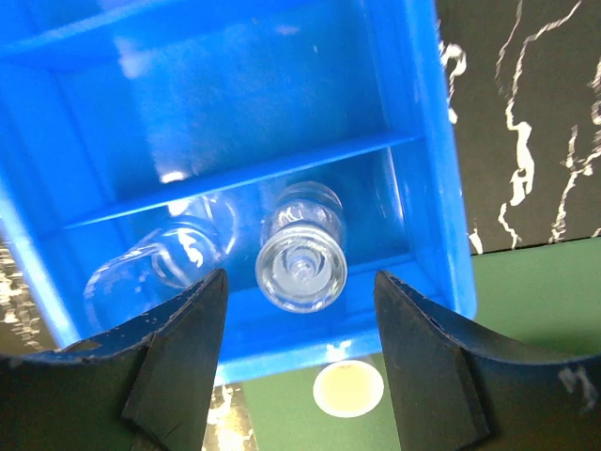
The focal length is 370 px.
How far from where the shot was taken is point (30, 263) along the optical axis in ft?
0.545

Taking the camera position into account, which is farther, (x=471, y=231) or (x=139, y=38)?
(x=471, y=231)

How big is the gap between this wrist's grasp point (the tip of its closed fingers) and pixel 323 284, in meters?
0.015

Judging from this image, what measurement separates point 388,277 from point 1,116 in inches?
7.38

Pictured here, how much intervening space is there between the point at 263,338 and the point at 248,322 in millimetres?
23

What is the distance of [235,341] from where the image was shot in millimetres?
196

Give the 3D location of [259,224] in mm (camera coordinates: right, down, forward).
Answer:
(-30, -4, 245)

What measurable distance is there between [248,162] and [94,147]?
9.7cm

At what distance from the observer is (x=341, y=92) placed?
0.717ft

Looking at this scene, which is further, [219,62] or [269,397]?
[269,397]

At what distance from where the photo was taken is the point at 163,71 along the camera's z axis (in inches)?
8.54

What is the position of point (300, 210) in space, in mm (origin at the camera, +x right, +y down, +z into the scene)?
(-2, -9, 182)

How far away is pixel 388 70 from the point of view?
19.6 cm

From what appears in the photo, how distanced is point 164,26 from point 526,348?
209 mm

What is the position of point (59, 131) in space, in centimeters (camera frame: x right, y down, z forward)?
(-13.9, -5.6, 20.6)

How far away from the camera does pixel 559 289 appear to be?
0.259 meters

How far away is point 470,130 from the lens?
22.9cm

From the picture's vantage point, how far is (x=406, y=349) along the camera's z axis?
0.338 ft

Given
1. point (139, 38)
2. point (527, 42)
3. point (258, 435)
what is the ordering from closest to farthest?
point (139, 38)
point (527, 42)
point (258, 435)

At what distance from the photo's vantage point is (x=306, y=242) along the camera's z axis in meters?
0.157

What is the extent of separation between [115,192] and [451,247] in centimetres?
20.4

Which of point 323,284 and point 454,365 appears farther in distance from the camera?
point 323,284

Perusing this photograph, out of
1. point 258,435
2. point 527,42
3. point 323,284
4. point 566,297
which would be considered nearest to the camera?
point 323,284

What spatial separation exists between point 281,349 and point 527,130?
0.200 metres

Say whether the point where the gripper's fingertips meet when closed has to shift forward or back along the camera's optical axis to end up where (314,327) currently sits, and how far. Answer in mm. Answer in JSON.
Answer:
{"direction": "forward", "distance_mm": 39}

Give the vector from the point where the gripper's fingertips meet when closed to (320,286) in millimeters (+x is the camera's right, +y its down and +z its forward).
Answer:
(9, 5, 10)

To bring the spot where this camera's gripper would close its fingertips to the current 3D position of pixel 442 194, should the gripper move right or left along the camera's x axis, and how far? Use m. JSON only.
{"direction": "right", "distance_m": 0.060}
